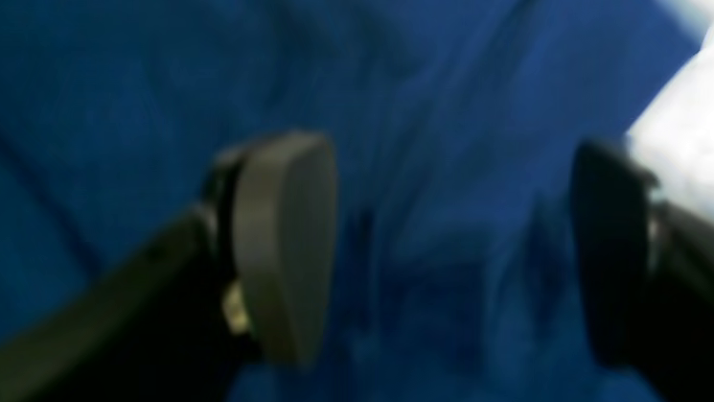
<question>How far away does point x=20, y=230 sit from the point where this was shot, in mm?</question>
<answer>Approximately 256 millimetres.</answer>
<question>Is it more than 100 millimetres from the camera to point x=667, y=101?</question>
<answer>Yes</answer>
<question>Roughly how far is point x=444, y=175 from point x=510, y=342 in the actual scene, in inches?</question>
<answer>That's roughly 2.9 inches.</answer>
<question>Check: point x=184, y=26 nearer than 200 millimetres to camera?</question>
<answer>No</answer>
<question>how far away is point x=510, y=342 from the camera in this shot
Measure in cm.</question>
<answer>The camera is 20.3 centimetres from point x=510, y=342.</answer>
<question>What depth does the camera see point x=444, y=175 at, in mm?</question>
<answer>209 millimetres, roughly.</answer>
